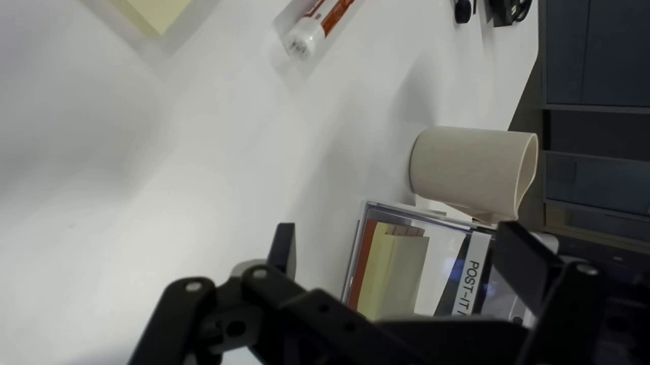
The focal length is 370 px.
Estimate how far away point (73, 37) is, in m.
0.137
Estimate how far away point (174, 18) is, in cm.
15.4
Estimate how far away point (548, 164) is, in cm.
469.7
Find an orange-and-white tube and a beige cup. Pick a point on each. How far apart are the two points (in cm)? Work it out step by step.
Orange-and-white tube: pixel (315, 26), depth: about 21.1 cm
Beige cup: pixel (473, 170), depth: about 33.5 cm
Difference in the image plane: about 15.8 cm
Depth difference = 33.5 - 21.1 = 12.4 cm
Straight-line distance = sqrt(difference in the image plane^2 + depth difference^2) = sqrt(15.8^2 + 12.4^2) = 20.1 cm
